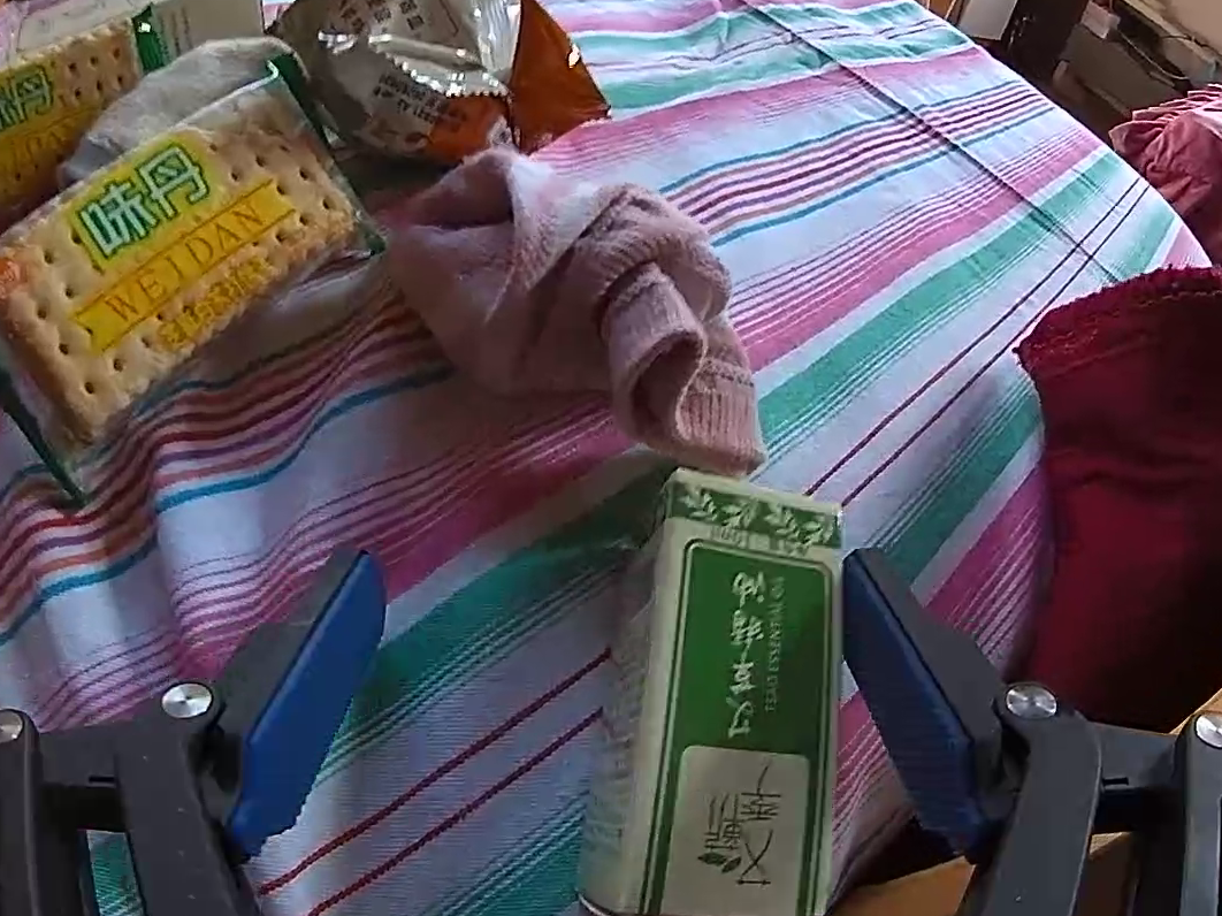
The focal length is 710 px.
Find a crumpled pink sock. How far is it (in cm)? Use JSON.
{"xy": [589, 291], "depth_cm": 13.0}
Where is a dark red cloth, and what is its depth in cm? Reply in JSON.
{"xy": [1153, 453], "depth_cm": 13.4}
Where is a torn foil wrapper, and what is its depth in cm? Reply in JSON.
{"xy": [427, 61], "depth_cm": 16.4}
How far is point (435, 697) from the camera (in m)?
0.111
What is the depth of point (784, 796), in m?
0.082
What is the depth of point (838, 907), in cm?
10.7
